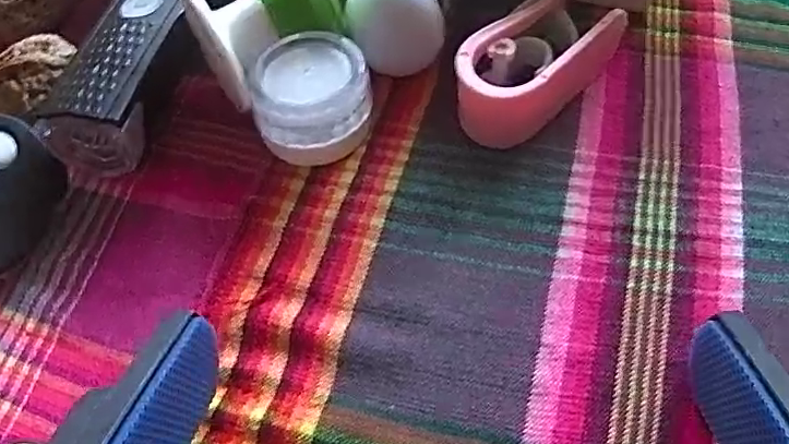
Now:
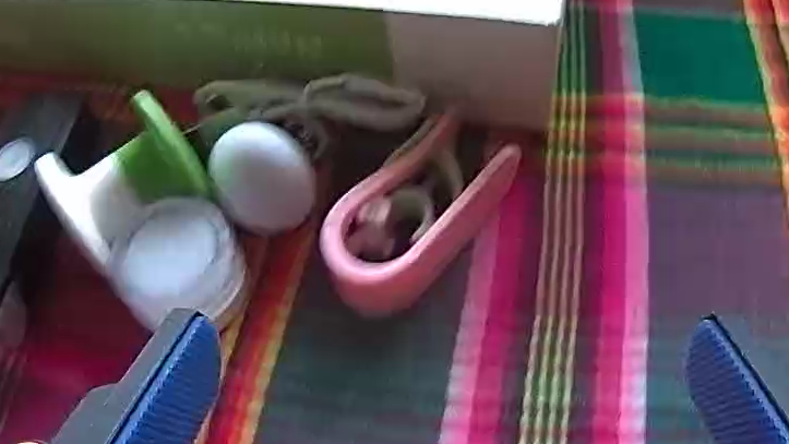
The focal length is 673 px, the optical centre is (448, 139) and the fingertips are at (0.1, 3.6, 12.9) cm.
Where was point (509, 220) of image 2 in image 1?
[615, 79]
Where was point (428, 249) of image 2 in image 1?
[553, 77]
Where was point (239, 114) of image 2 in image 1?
out of view
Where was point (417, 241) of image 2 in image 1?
[543, 72]
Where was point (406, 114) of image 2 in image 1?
out of view
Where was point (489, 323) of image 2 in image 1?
[600, 159]
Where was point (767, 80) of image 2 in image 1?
out of view
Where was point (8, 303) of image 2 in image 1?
[131, 123]
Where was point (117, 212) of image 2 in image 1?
[254, 41]
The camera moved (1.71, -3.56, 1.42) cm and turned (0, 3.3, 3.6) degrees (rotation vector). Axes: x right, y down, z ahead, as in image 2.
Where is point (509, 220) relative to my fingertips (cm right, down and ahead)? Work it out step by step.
In image 1: (615, 79)
Lens distortion: small
Corrected for the turn = (615, 79) rotated by (0, -3.3, -3.6) degrees = (570, 71)
Disparity in y = 71 - 220 = -149 px
Pixels from centre = 71 - 139 = -68 px
Depth = (focal length · move down - pixels from centre · move ahead) / disparity = (673 · (-3.56) - (-68) · 1.42) / (-149) = (-2395.88 - (-96.56)) / (-149) = -2299.32 / (-149) = 15.4 cm
Right of the camera = (x - centre x) · depth / focal length = (509 - 448) · 15.4 / 673 = 1.4 cm
Down from the camera = (y - centre y) · depth / focal length = (220 - 139) · 15.4 / 673 = 1.9 cm
Offset = (right, down, depth) - fingertips = (1.4, 1.9, 15.4) - (0.1, 3.6, 12.9) = (1.3, -1.7, 2.5) cm
If I closed now, would that point be between the fingertips? no
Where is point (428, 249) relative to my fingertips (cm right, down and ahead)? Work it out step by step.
In image 1: (553, 77)
Lens distortion: small
Corrected for the turn = (553, 77) rotated by (0, -3.3, -3.6) degrees = (510, 72)
Disparity in y = 72 - 249 = -177 px
Pixels from centre = 72 - 139 = -67 px
Depth = (focal length · move down - pixels from centre · move ahead) / disparity = (673 · (-3.56) - (-67) · 1.42) / (-177) = (-2395.88 - (-95.14)) / (-177) = -2300.74 / (-177) = 13.0 cm
Right of the camera = (x - centre x) · depth / focal length = (428 - 448) · 13.0 / 673 = -0.4 cm
Down from the camera = (y - centre y) · depth / focal length = (249 - 139) · 13.0 / 673 = 2.1 cm
Offset = (right, down, depth) - fingertips = (-0.4, 2.1, 13.0) - (0.1, 3.6, 12.9) = (-0.5, -1.5, 0.1) cm
If I closed now, would that point be between the fingertips? maybe
